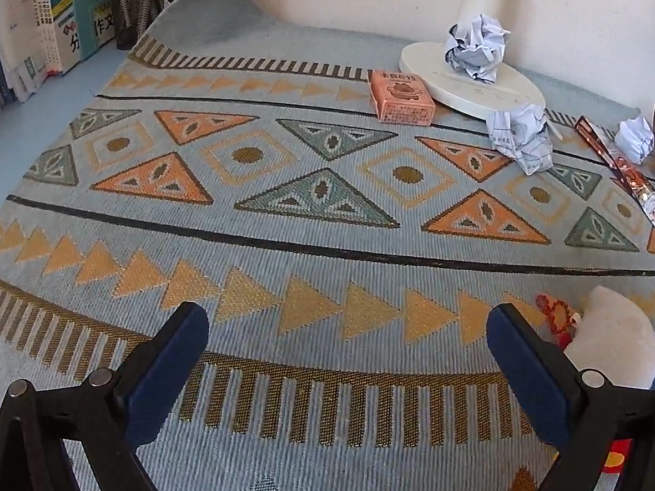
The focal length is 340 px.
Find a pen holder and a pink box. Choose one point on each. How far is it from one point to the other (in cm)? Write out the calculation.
Pen holder: at (135, 4), depth ≈ 29.5 cm
Pink box: at (401, 96), depth ≈ 23.9 cm
Offset across the image ≈ 33.1 cm
Depth offset = 29.5 - 23.9 = 5.6 cm
Distance = √(offset across the image² + depth offset²) = √(33.1² + 5.6²) = 33.6 cm
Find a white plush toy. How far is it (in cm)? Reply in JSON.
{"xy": [615, 345], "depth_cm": 10.5}
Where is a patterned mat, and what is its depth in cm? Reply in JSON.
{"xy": [293, 226], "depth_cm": 17.0}
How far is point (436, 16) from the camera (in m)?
0.361
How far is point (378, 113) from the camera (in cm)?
24.0
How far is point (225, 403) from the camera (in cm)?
10.7
